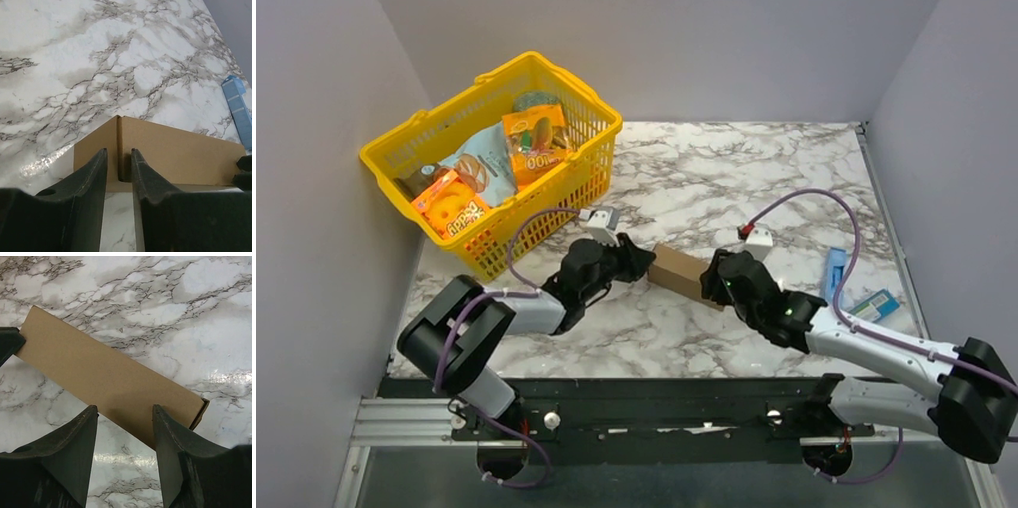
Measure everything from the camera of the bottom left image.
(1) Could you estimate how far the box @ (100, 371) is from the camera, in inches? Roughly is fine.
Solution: Depth: 7 in.
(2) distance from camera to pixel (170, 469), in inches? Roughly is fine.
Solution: Close to 3 in.
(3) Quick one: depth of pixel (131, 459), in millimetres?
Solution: 248 mm from the camera.
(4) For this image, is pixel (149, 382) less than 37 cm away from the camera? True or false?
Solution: true
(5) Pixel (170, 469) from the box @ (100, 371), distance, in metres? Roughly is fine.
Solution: It's about 0.10 m.
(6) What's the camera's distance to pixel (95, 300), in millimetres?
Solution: 285 mm, roughly.
